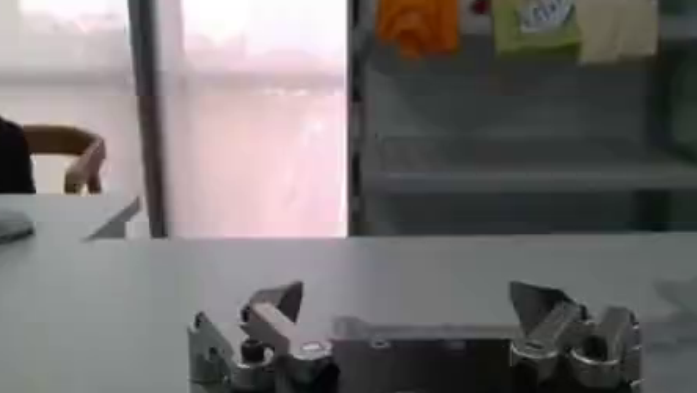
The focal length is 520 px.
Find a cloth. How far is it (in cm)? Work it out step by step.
Pixel: (418, 7)
Edges: (377, 21), (457, 21)
Span in pixels = 457 - 377 = 80 px
Physical span ≈ 17.7 cm
Distance = focal length · physical span / span in pixels = 520 · 17.7 / 80 = 115.0 cm
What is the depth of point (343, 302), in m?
0.522
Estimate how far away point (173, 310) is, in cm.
50.3
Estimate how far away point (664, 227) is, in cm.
155.5
